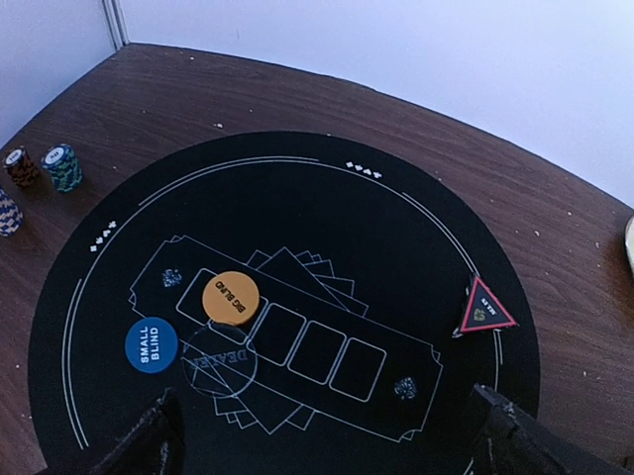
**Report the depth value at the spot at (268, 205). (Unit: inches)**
approx. 13.0 inches

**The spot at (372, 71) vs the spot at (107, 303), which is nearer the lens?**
the spot at (107, 303)

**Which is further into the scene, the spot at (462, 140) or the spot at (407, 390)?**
the spot at (462, 140)

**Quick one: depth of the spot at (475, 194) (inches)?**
approx. 14.4 inches

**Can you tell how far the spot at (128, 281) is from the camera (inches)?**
approx. 10.7 inches

